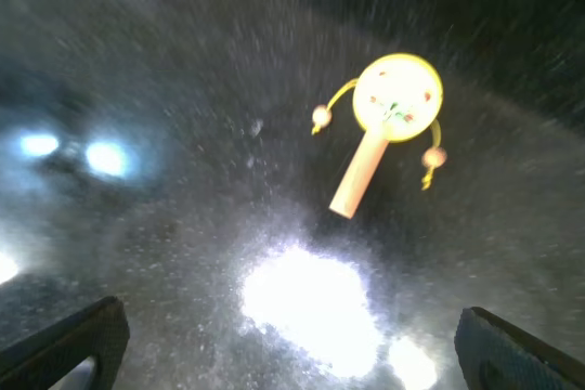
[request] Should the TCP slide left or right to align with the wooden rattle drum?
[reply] right
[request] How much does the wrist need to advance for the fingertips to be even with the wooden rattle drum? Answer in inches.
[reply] 5.2
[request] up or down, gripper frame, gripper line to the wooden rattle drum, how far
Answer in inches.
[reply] 1.3 up
